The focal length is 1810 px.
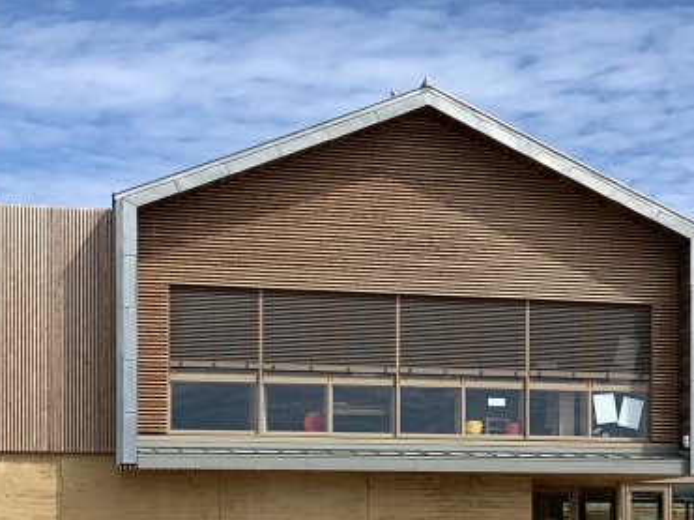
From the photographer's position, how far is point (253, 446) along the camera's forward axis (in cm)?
2604

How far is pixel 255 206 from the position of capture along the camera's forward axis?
1040 inches

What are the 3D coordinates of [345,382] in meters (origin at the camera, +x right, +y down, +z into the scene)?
(-0.02, 1.79, 26.66)

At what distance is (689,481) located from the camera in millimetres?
29637

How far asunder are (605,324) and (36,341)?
832 cm

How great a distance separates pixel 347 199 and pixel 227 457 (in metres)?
4.10

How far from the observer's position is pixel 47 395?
1023 inches

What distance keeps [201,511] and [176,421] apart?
133cm

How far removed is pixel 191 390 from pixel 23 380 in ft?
7.55

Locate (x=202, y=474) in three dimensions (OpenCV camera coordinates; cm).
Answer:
(-203, 305, 2629)

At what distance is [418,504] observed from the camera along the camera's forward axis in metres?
26.6

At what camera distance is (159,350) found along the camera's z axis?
85.6 feet

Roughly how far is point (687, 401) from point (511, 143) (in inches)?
186

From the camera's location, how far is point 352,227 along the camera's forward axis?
2655cm

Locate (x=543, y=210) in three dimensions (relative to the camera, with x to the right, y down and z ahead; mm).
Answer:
(2939, -746, 27053)

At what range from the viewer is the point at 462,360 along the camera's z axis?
26957mm

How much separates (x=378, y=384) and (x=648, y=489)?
18.5 ft

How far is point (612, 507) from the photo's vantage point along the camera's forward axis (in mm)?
29256
